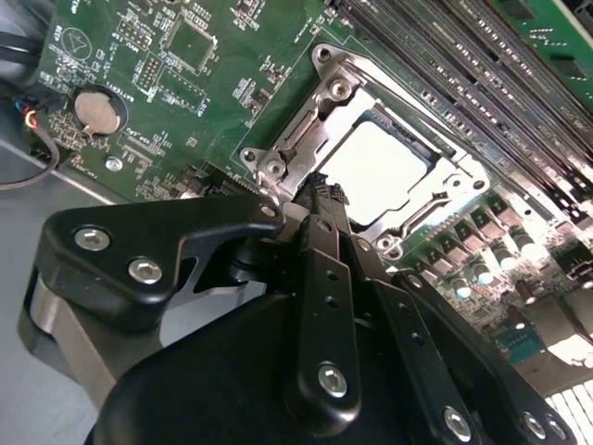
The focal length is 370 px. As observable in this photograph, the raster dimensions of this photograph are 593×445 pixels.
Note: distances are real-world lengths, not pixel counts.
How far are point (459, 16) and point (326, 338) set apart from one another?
0.415ft

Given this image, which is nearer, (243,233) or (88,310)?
(88,310)

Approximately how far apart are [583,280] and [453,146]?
0.11 m

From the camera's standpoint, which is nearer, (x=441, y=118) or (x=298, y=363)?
(x=298, y=363)

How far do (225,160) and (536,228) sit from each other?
160 millimetres

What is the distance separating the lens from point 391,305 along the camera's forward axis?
91 millimetres

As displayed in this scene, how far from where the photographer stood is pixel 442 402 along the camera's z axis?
0.221 ft

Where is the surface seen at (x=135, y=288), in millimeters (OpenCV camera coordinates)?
(-29, 12, 66)

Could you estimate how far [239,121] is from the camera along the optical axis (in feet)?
0.54

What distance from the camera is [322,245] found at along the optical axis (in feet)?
0.37

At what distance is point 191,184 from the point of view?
169 millimetres

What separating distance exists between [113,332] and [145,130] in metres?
0.13

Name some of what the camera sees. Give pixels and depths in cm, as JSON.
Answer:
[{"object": "cpu cover", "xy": [320, 111], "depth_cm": 15.5}]

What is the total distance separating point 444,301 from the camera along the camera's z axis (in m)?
0.11

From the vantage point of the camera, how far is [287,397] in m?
0.06

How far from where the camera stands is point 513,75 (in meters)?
0.14

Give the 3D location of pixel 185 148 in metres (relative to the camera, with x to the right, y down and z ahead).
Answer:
(-0.052, -0.034, 0.175)

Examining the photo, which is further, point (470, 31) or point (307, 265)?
point (470, 31)
